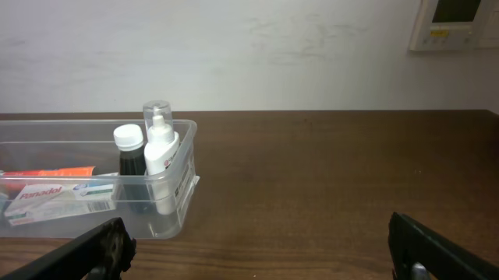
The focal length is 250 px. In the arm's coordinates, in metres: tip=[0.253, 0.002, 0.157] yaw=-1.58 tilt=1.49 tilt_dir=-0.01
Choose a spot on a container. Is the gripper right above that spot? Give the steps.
Container: pixel (42, 144)
Going straight down, the gripper lands: below the image
Error right in the image ≈ -0.312 m
Error up in the image ≈ 0.258 m
Image right, in the arm's axes = (cos(yaw), sin(yaw)) = (cos(-1.58), sin(-1.58)) = (-0.009, -1.000)
Image up, in the arm's axes = (-sin(yaw), cos(yaw)) = (1.000, -0.009)
Move = error right · image right + error up · image up = -0.312 · (-0.009, -1.000) + 0.258 · (1.000, -0.009) = (0.261, 0.310) m
New position = tip + move = (0.253, 0.002) + (0.261, 0.310) = (0.514, 0.312) m
Length of the move = √(0.261² + 0.310²) = 0.405 m
Lined up (within 0.02 m)? 0.405 ≥ 0.02, so no
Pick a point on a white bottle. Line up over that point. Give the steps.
White bottle: pixel (164, 143)
Going straight down, the gripper lands: below the image
Error right in the image ≈ -0.099 m
Error up in the image ≈ 0.187 m
Image right, in the arm's axes = (cos(yaw), sin(yaw)) = (cos(-1.58), sin(-1.58)) = (-0.009, -1.000)
Image up, in the arm's axes = (-sin(yaw), cos(yaw)) = (1.000, -0.009)
Move = error right · image right + error up · image up = -0.099 · (-0.009, -1.000) + 0.187 · (1.000, -0.009) = (0.188, 0.097) m
New position = tip + move = (0.253, 0.002) + (0.188, 0.097) = (0.441, 0.099) m
Length of the move = √(0.188² + 0.097²) = 0.212 m
Lined up before the move (within 0.02 m)? 0.212 ≥ 0.02, so no
